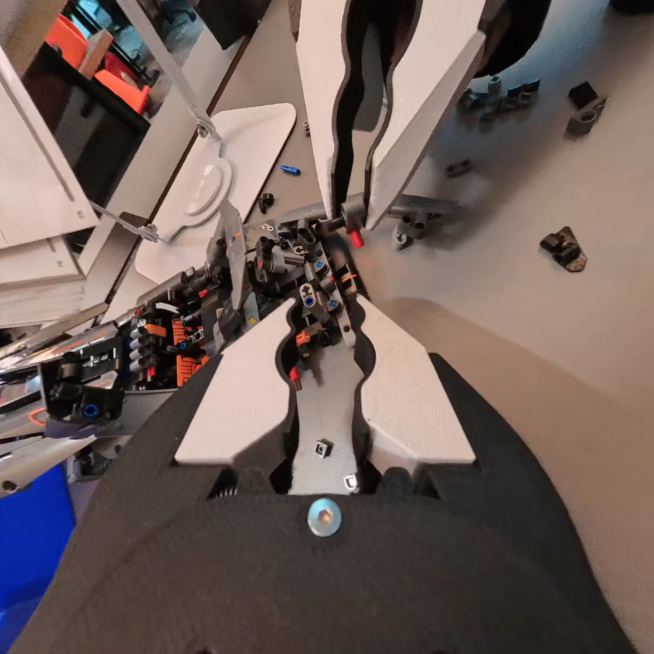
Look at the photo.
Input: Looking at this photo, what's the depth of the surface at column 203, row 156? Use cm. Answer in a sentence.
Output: The camera's distance to the surface at column 203, row 156 comes out to 33.1 centimetres.
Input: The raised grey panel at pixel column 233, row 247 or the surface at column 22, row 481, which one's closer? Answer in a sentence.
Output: Looking at the surface at column 22, row 481 and the raised grey panel at pixel column 233, row 247, what sits nearer the lens is the raised grey panel at pixel column 233, row 247.
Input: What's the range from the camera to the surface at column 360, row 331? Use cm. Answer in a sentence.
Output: The camera sees the surface at column 360, row 331 at a depth of 10.4 centimetres.
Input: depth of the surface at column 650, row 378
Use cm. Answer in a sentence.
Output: From where the picture was taken, the surface at column 650, row 378 is about 11.2 centimetres away.
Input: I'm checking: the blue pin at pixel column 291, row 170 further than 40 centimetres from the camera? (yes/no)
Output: no
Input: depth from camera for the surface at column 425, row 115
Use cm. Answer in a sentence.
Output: Looking through the camera, the surface at column 425, row 115 is about 9.2 centimetres away.
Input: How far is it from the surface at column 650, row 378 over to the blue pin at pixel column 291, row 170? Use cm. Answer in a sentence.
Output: The segment joining the surface at column 650, row 378 and the blue pin at pixel column 291, row 170 has a length of 26.9 centimetres.
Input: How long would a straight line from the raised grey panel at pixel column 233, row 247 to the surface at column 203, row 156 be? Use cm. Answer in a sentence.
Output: The Euclidean distance from the raised grey panel at pixel column 233, row 247 to the surface at column 203, row 156 measures 28.2 centimetres.
